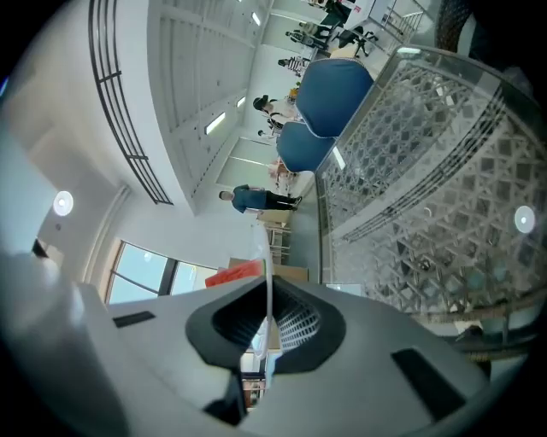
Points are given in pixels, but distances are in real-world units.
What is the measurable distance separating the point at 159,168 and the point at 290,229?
304.8cm

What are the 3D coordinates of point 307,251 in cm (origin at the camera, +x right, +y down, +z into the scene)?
(54.3, 56.8, 199.3)

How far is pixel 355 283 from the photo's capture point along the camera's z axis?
0.27 metres

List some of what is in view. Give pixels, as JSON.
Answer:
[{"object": "table", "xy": [427, 197]}, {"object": "watermelon", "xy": [236, 276]}]

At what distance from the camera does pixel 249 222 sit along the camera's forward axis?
364.0cm

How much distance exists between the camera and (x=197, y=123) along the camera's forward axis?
2.43 m

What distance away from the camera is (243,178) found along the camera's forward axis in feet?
14.93

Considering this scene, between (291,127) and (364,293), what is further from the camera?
(291,127)

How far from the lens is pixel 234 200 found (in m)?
2.75

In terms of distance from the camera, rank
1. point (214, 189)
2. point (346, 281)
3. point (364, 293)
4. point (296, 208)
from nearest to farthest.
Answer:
point (364, 293)
point (346, 281)
point (296, 208)
point (214, 189)

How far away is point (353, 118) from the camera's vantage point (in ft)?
1.19

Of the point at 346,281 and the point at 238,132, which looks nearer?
the point at 346,281

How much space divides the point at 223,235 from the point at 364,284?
134.84 inches

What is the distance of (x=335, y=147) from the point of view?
18.55 inches

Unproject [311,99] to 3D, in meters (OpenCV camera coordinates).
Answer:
(0.201, -0.618, 0.527)

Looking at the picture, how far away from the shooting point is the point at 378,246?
0.23 metres

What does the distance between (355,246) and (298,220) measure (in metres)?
2.48

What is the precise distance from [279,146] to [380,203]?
3.174 ft
